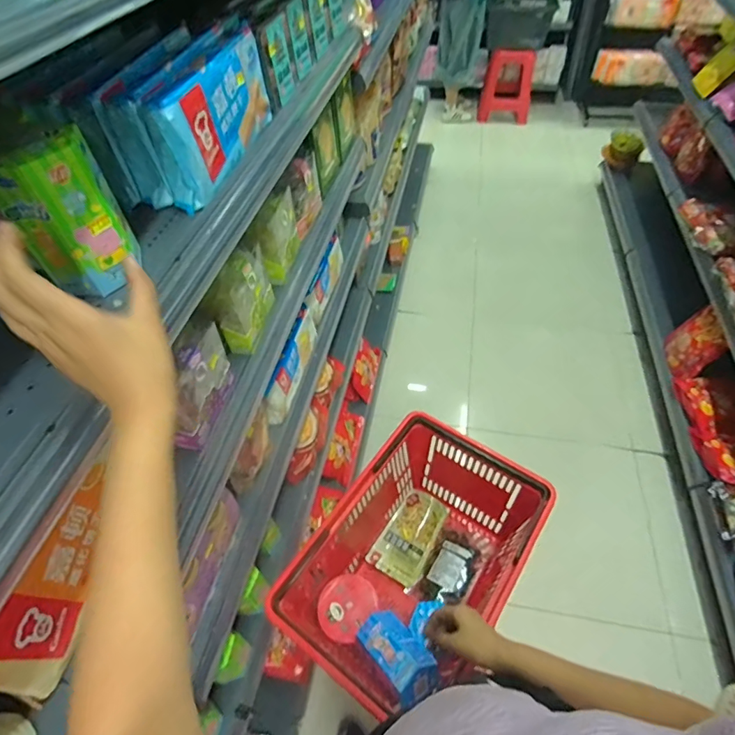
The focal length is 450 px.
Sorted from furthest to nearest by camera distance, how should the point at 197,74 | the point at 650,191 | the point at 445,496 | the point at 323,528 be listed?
the point at 650,191
the point at 445,496
the point at 323,528
the point at 197,74

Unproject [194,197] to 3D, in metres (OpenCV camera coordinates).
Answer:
(-0.200, -0.196, 0.522)

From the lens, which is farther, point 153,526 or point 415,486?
point 415,486

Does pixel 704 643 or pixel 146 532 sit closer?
pixel 146 532

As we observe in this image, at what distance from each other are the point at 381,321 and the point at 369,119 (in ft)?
2.554

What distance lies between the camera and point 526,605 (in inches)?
52.36

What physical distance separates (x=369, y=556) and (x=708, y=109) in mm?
1807

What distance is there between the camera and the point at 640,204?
2.019 metres

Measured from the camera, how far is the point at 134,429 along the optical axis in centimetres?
32.1

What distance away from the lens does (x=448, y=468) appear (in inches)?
37.31

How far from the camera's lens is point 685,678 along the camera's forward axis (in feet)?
3.794

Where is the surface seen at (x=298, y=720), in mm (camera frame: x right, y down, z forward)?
(-159, 807, 1035)

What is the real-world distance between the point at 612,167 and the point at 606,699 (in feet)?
7.856

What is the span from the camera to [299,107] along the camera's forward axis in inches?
29.40

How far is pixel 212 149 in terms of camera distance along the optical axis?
52.3 centimetres

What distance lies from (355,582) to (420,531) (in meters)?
0.199

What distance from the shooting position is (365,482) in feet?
2.867

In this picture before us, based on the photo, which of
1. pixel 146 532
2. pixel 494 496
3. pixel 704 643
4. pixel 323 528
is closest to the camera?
pixel 146 532

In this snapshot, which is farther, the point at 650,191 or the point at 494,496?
the point at 650,191

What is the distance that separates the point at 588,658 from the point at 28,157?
1585mm

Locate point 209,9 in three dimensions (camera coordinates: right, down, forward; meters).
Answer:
(-0.237, -0.538, 0.679)

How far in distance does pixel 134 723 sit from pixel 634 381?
70.99 inches

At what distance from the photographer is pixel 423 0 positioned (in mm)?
1870
